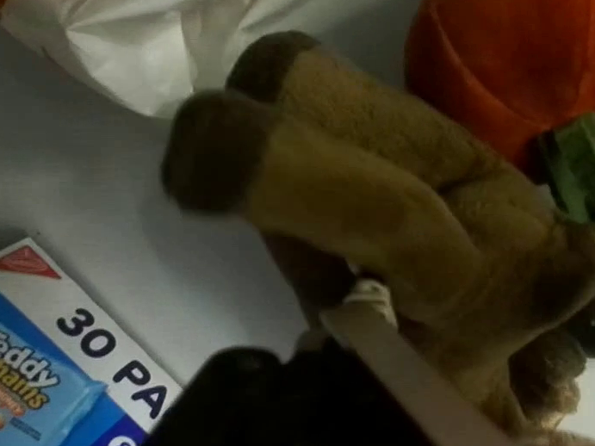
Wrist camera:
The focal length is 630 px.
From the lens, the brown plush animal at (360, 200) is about 5.3 inches away.
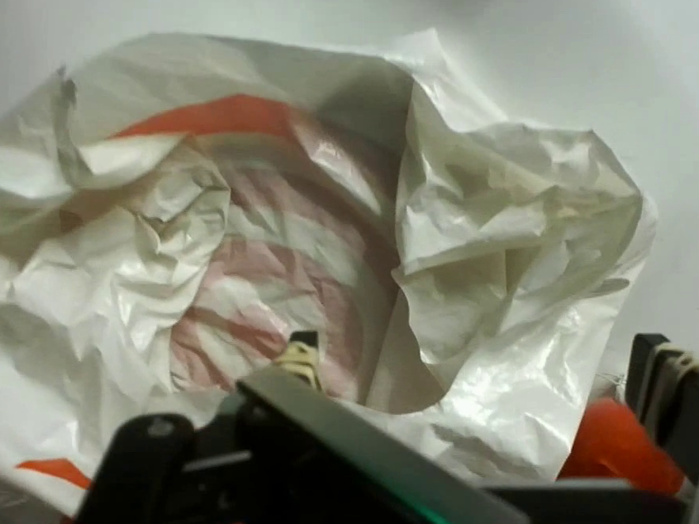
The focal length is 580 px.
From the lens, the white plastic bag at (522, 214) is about 12.5 inches away.
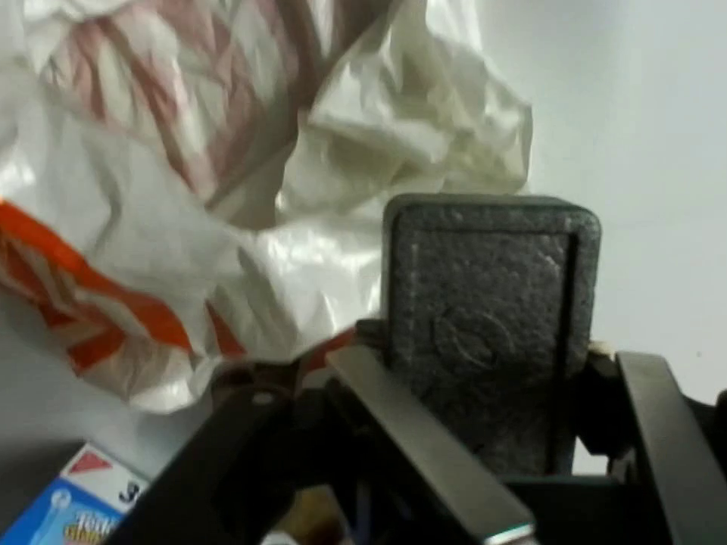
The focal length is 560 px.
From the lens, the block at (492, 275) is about 4.8 inches away.
